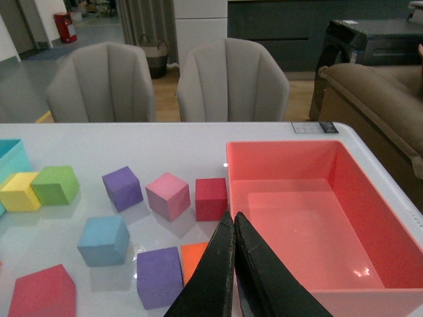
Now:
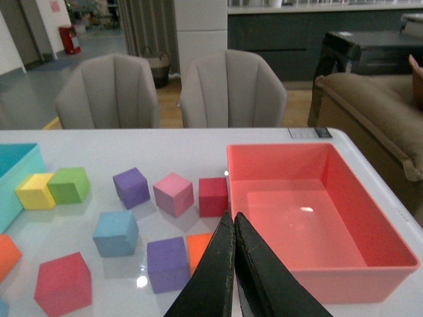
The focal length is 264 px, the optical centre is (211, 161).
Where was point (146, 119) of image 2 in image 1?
[142, 111]
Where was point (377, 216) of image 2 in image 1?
[393, 226]
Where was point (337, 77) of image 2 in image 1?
[341, 68]
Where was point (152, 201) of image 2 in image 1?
[145, 202]
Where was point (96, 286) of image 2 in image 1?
[82, 301]
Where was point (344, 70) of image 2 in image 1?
[348, 61]
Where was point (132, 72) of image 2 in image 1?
[127, 61]
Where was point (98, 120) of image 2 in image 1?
[91, 112]
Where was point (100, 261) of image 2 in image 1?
[87, 271]
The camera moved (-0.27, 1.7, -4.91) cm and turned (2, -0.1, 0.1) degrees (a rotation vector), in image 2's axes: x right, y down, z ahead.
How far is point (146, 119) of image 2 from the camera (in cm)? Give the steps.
Match in image 1: (142, 111)
Lens distortion: small
Corrected for the turn = (142, 111) rotated by (-2, 0.1, -0.1) degrees = (143, 121)
Parallax in x = 143 - 146 = -3 px, too small to triangulate
Depth: about 121.2 cm
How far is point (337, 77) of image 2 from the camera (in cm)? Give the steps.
Match in image 1: (341, 68)
Lens distortion: small
Corrected for the turn = (341, 68) rotated by (-2, 0.1, -0.1) degrees = (340, 78)
Parallax in x = 340 - 337 = 3 px, too small to triangulate
Depth: about 154.2 cm
